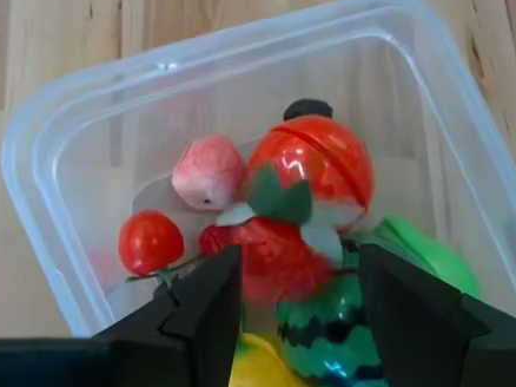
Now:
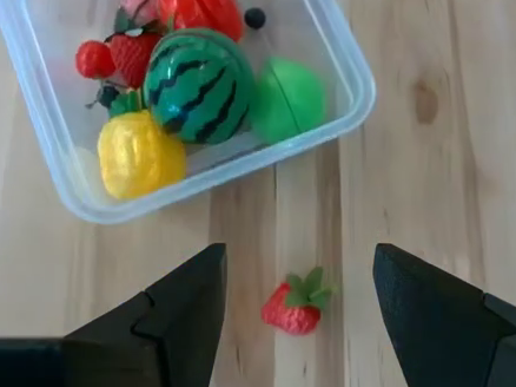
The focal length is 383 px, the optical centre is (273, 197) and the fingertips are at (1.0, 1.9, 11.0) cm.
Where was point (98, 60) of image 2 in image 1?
[160, 249]
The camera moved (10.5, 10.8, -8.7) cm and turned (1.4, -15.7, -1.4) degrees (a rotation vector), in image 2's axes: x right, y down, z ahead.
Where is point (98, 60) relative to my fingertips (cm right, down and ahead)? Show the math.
Same point in image 1: (160, 249)
Lens distortion: small
Corrected for the turn = (160, 249) rotated by (-1.4, 15.7, 1.4) degrees = (267, 255)
Shift in y = 255 - 60 = 195 px
Pixels from centre = 255 - 197 = 58 px
Depth = (focal length * move down - pixels from centre * move ahead) / shift = (383 * 10.8 - 58 * (-8.7)) / 195 = (4136.4 - (-504.6)) / 195 = 4641 / 195 = 23.8 cm
Right of the camera ~ -11.0 cm
Down from the camera ~ -8.6 cm
From the fingertips = (right, down, depth) - fingertips = (-11.0, -8.6, 23.8) - (1.0, 1.9, 11.0) = (-12.0, -10.5, 12.8) cm
Between the fingers? no
